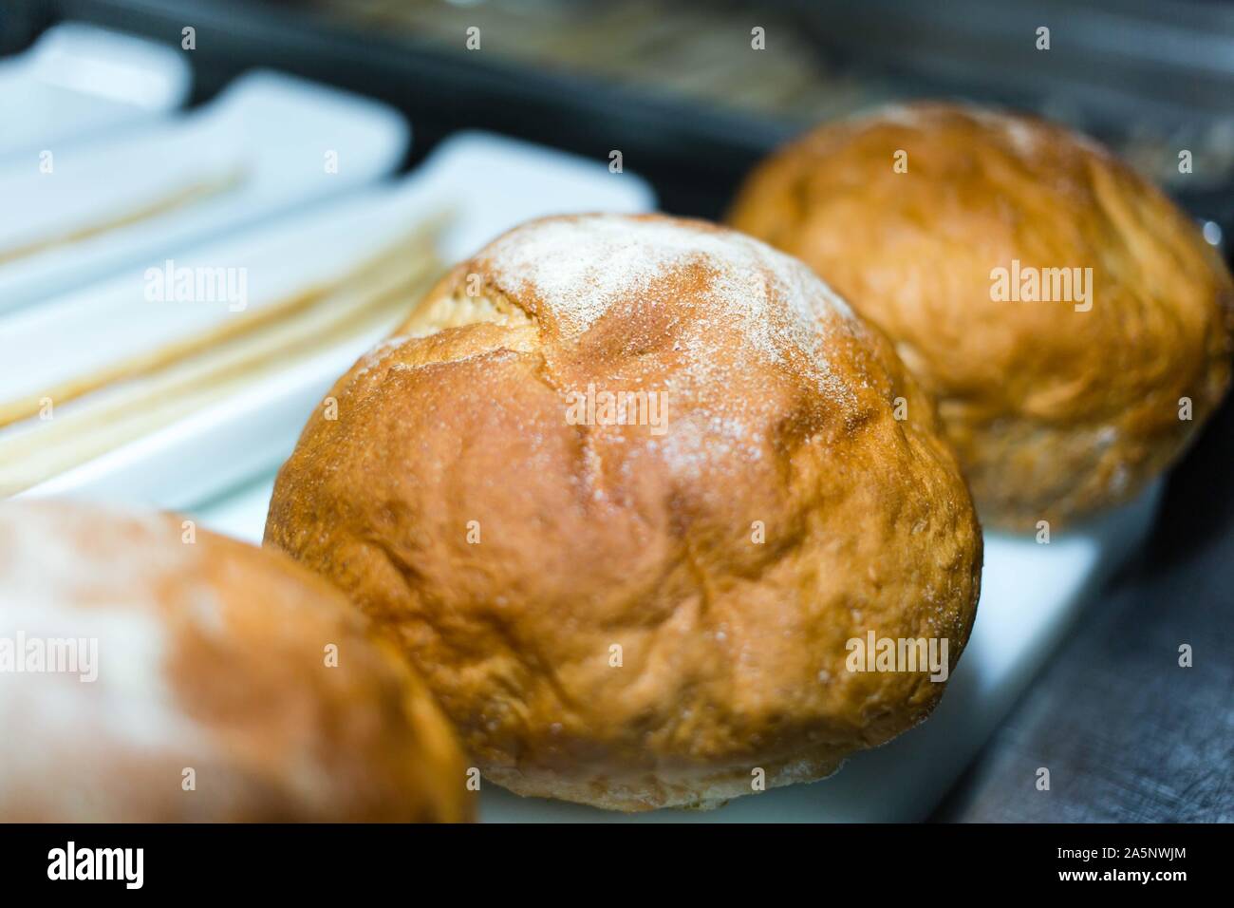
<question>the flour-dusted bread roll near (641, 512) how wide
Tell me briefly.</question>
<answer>Somewhere near 3.9 inches.</answer>
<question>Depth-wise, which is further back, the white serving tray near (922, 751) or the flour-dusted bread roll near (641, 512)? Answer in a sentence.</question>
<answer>The white serving tray is further away.</answer>
